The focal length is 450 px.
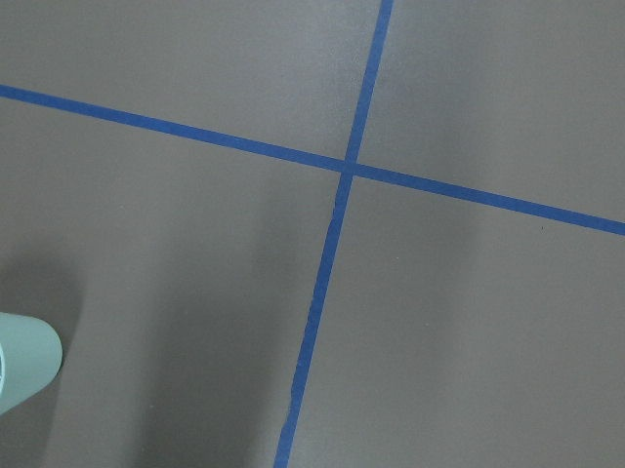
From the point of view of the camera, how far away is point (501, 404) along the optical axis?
34.0 centimetres

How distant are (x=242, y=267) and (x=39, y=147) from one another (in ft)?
0.633

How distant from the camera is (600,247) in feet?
1.171

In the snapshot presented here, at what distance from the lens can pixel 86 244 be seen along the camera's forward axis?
35.4 cm

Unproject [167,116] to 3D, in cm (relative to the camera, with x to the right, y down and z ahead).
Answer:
(-11.9, -9.5, 36.9)

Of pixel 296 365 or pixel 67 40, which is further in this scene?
pixel 67 40

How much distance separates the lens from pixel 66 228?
35.6 centimetres

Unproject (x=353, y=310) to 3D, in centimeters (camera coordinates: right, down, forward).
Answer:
(3.1, 6.1, 34.9)

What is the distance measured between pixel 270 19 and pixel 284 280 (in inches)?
8.64

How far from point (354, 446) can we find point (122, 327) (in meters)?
0.197

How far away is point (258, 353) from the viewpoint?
1.132ft

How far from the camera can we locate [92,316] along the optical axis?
34.6cm

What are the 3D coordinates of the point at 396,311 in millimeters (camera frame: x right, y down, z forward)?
(65, 62, 349)

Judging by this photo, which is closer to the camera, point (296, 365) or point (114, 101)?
point (296, 365)

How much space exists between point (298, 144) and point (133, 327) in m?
0.193

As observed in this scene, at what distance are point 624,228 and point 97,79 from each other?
1.463ft

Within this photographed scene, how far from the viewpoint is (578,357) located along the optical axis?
0.346 meters

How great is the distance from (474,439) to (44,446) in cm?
32.0

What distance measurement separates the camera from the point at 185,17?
0.380 meters

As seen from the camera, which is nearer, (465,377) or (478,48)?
(465,377)

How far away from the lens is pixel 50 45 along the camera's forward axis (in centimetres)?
37.7
